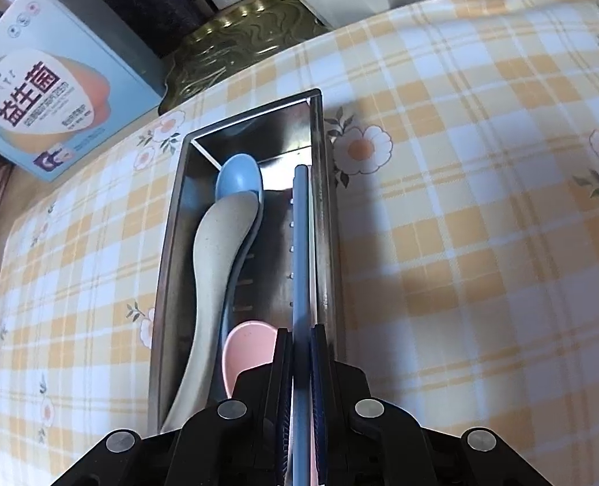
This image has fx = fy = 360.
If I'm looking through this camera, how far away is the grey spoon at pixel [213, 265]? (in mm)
~182 millimeters
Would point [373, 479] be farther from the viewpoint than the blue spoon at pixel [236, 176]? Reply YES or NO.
NO
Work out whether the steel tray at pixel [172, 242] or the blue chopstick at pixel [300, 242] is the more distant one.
the steel tray
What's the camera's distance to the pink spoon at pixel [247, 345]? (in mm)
~156 millimeters
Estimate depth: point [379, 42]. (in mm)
~239 millimeters
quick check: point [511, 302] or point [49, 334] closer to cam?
point [511, 302]
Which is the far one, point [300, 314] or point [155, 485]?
point [300, 314]
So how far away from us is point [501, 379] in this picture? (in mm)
~133 millimeters
